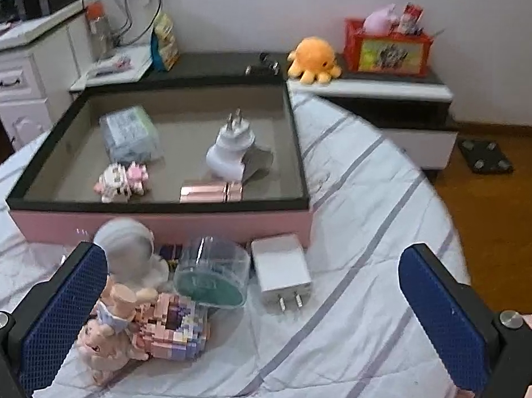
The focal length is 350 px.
the orange plush @ 312,60 depth from viewpoint (cm): 119.5
width of the orange plush @ 312,60 in scene (cm): 15.8
the white charger real width (cm): 3.8
